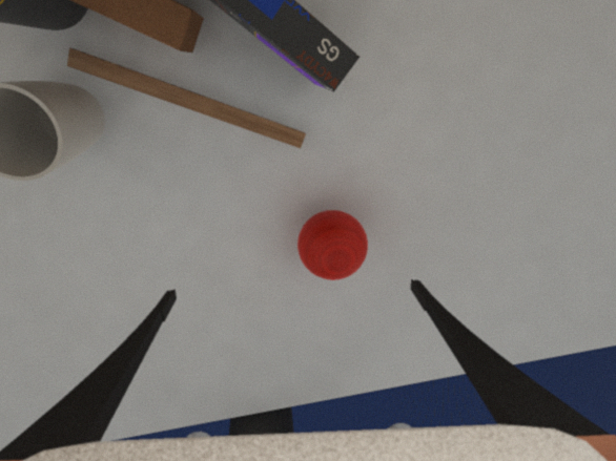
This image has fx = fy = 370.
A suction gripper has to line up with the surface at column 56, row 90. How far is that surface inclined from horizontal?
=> about 88°
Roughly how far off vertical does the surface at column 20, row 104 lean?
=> about 4°
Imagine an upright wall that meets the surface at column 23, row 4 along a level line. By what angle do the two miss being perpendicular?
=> about 90°
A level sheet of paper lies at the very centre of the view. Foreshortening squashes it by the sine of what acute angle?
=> about 64°
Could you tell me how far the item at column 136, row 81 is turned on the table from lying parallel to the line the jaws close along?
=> about 22°
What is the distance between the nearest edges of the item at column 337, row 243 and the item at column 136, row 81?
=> about 62 millimetres
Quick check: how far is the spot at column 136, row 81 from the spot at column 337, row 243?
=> about 218 millimetres
